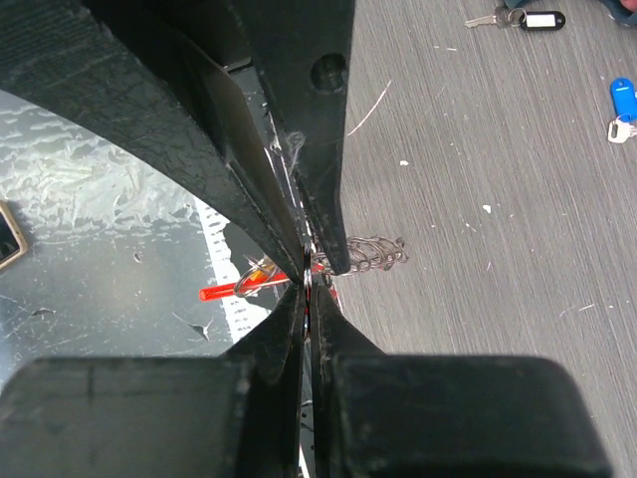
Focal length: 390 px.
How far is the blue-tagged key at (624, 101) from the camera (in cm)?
41.6
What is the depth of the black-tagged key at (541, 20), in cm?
41.7
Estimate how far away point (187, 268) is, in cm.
48.1
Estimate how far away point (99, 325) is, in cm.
49.6
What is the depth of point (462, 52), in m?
0.436
